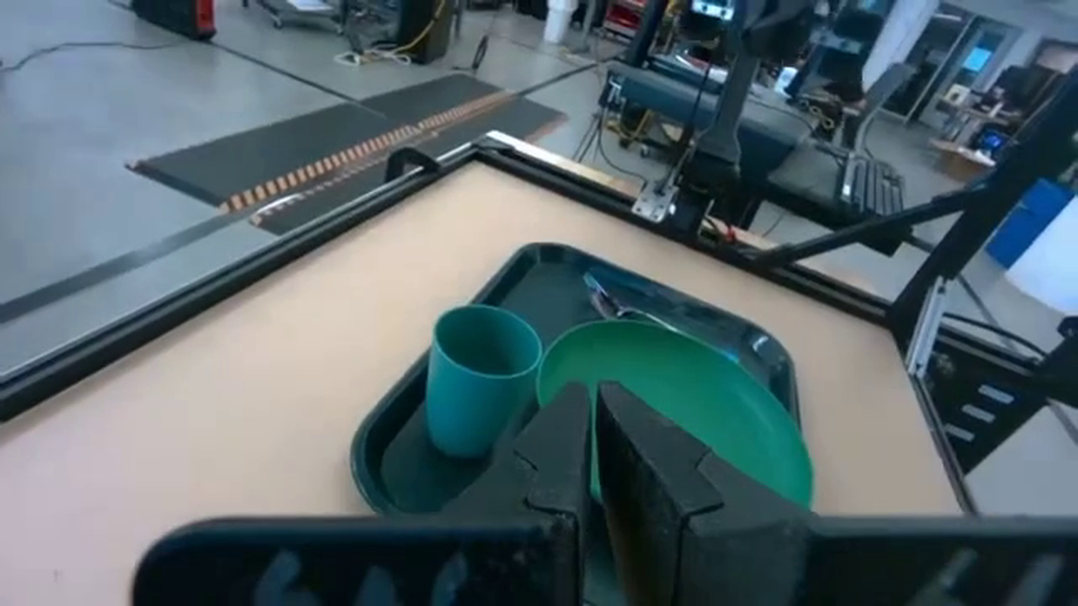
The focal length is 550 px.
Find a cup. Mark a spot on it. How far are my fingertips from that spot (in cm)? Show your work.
Where the fingertips would meet: at (594, 403), depth ≈ 11.0 cm
Cup: at (489, 345), depth ≈ 43.0 cm
Forward = object depth − fingertip depth = 43.0 − 11.0 = 32.0 cm
Right of the fingertips ≈ -5.3 cm
Down from the fingertips ≈ 1.1 cm
Straight-line distance = √(forward² + right² + down²) = √(32.0² + (-5.3)² + 1.1²) = 32.5 cm
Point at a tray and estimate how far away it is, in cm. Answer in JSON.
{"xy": [410, 478], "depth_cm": 40.4}
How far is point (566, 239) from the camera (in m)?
0.771
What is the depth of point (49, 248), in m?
1.712
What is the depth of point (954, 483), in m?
0.569
